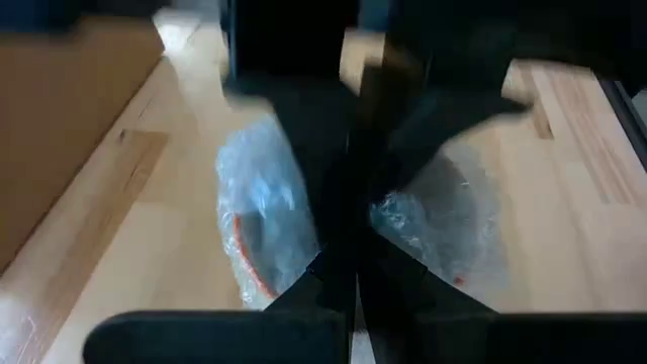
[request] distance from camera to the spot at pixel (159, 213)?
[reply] 22.7 centimeters
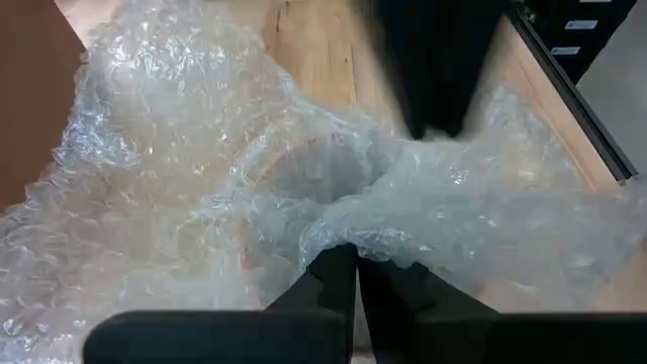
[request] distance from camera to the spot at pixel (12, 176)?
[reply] 21.9 centimeters
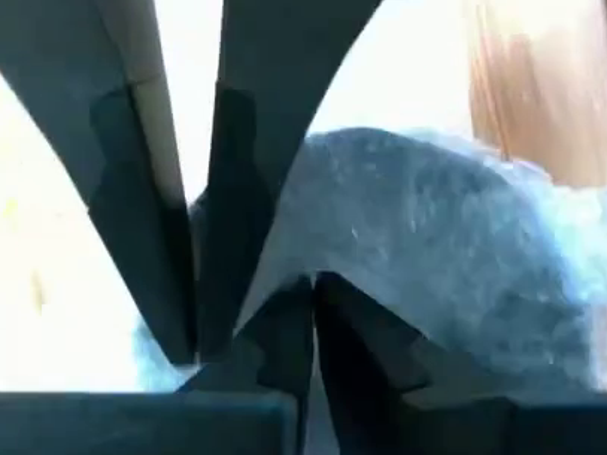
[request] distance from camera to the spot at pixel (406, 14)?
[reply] 17.5 centimeters
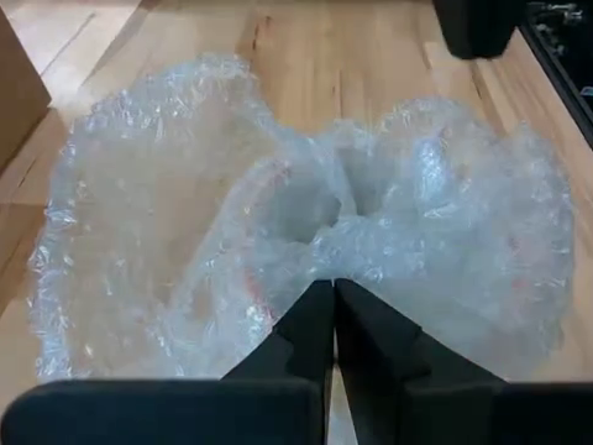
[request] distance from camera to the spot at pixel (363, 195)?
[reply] 13.9 centimeters
